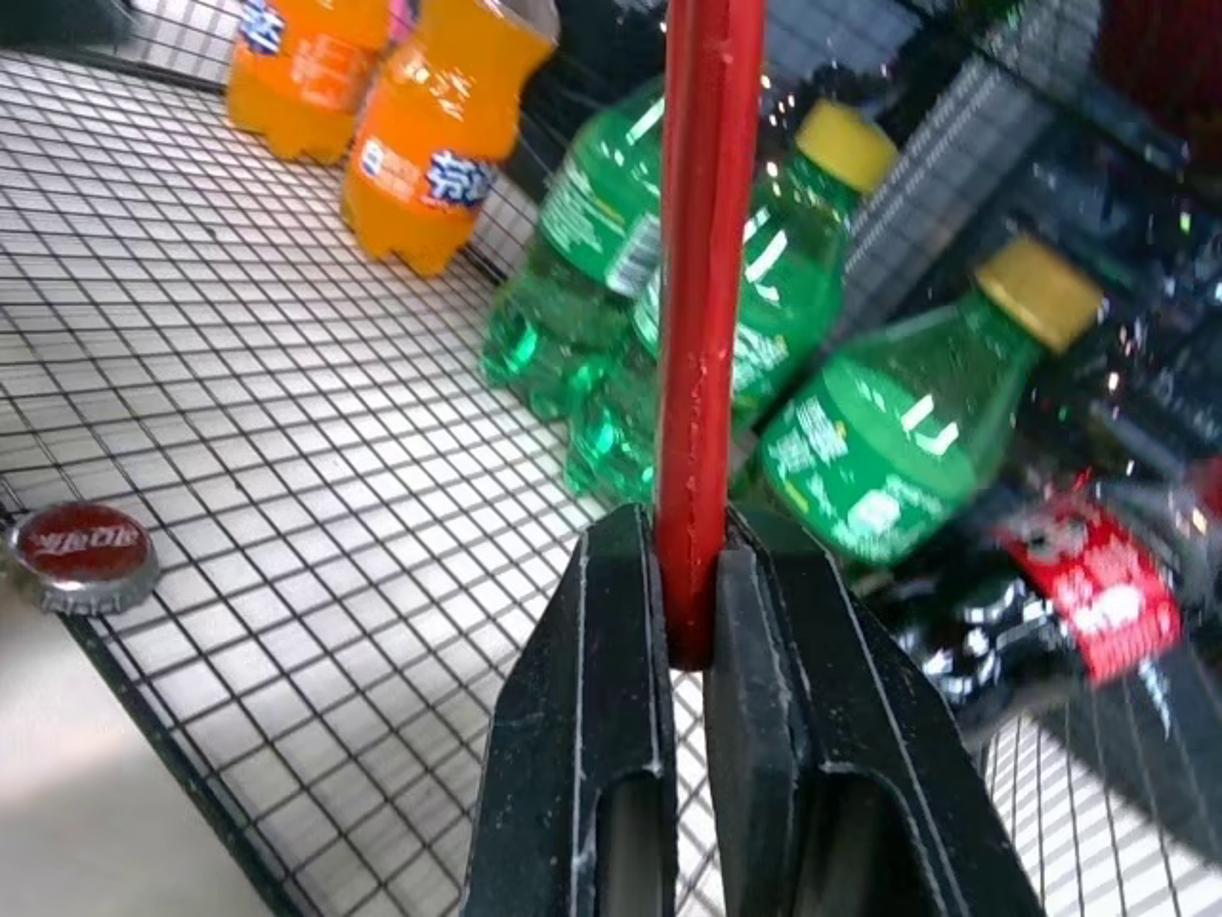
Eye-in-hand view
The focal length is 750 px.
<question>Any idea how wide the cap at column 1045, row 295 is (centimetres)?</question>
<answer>I'd put it at 2.0 centimetres.</answer>
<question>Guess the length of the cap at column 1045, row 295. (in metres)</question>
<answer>I'd put the cap at column 1045, row 295 at 0.031 metres.</answer>
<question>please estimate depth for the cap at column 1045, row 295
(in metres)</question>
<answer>About 0.199 metres.</answer>
